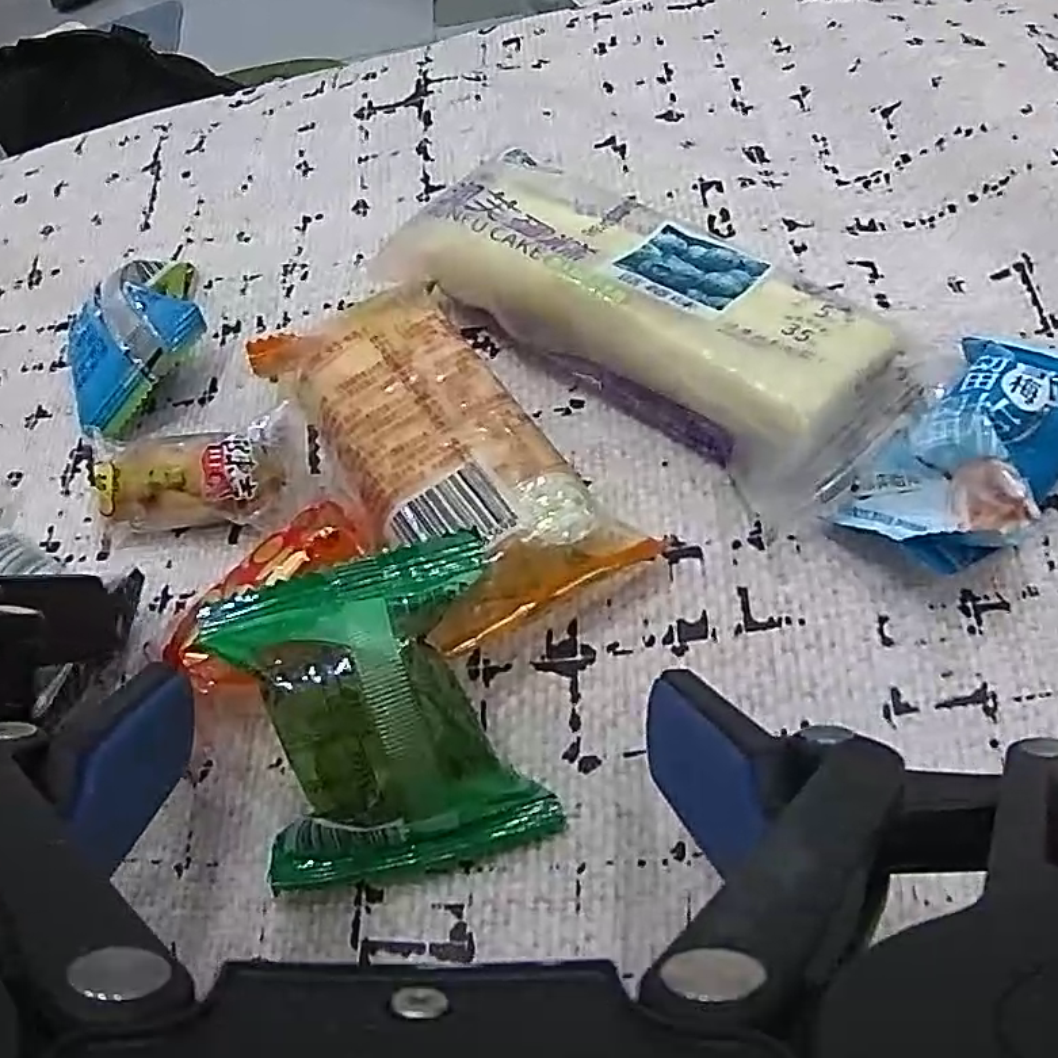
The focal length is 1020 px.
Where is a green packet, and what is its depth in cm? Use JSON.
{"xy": [379, 730], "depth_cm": 16.7}
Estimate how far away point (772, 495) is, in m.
0.192
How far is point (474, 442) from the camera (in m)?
0.209
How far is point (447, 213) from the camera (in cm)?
24.4
